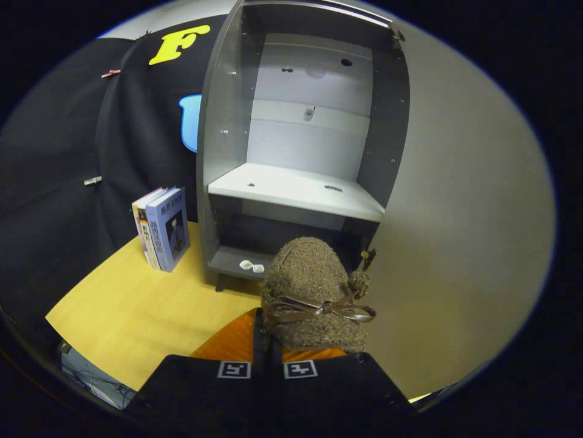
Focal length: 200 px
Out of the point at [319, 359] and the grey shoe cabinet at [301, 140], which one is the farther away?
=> grey shoe cabinet at [301, 140]
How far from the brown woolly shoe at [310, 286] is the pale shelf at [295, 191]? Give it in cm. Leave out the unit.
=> 26.9
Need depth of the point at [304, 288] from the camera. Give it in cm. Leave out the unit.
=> 13.6
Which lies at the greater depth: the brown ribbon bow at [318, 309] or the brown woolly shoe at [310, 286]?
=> brown woolly shoe
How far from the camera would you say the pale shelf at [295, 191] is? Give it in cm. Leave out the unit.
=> 38.0
